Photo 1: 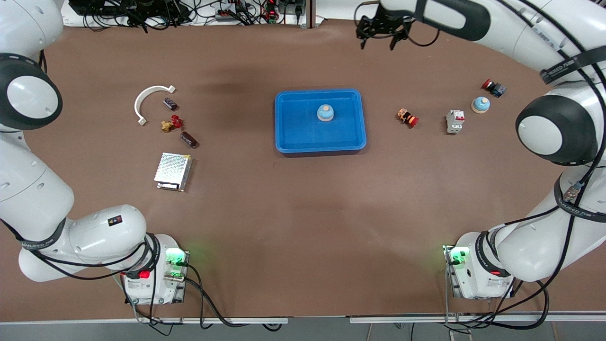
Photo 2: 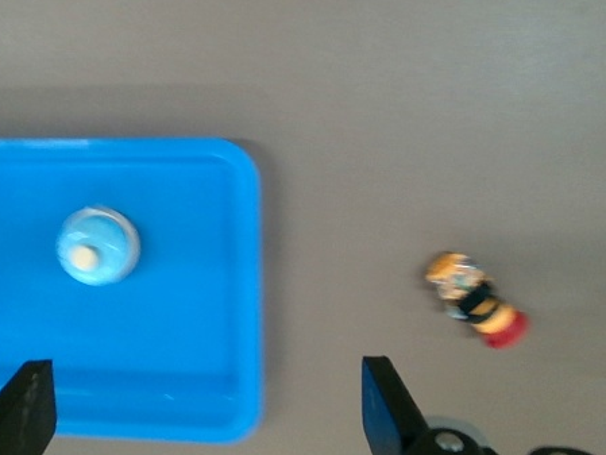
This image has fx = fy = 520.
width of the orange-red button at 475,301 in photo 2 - 40 millimeters
